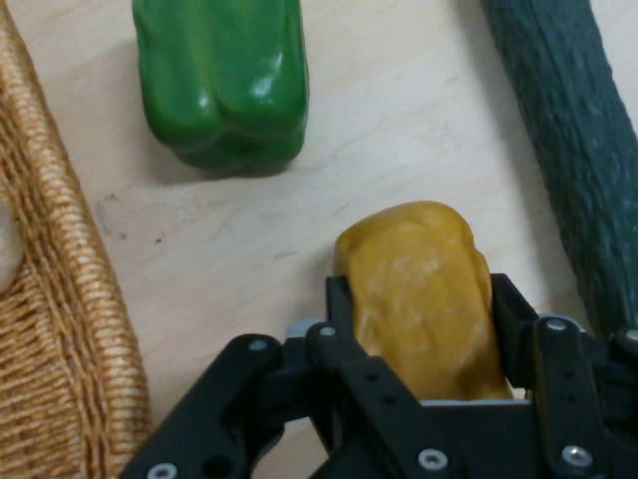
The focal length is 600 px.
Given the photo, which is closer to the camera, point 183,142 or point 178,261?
point 183,142

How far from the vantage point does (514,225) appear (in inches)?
9.57

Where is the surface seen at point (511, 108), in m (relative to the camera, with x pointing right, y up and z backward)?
(0.082, 0.056, -0.258)

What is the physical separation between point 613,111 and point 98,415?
0.217 metres

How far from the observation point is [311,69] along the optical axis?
27.2cm

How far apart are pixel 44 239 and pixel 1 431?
0.074 metres

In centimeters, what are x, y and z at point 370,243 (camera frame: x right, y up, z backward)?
(1.6, -0.2, -19.3)

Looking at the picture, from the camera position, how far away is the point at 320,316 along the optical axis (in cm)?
23.7

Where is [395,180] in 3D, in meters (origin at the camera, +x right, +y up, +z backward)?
(0.032, 0.025, -0.253)

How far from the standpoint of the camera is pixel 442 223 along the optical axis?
19.6cm

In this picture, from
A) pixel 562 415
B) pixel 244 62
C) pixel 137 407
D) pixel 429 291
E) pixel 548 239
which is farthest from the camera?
pixel 548 239

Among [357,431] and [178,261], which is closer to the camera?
[357,431]

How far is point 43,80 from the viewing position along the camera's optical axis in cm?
28.0

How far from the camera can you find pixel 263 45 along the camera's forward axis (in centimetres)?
21.2

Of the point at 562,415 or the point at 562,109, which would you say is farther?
the point at 562,109

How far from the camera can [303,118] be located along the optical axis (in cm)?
22.7

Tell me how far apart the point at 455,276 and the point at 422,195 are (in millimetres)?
72

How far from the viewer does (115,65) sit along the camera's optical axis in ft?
0.919

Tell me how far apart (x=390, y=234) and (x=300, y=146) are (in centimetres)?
6.7

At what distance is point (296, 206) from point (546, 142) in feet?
0.331

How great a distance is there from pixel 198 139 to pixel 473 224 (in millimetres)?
113

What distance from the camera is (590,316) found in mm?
217

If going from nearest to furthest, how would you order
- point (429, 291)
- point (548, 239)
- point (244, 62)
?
point (429, 291) < point (244, 62) < point (548, 239)
